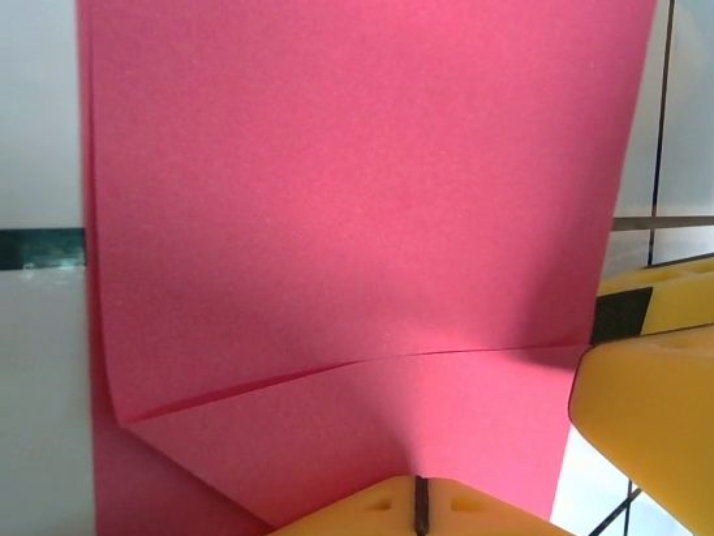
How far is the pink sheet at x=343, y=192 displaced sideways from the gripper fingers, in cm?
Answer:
1.2 to the left
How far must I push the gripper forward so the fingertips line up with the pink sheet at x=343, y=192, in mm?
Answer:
7
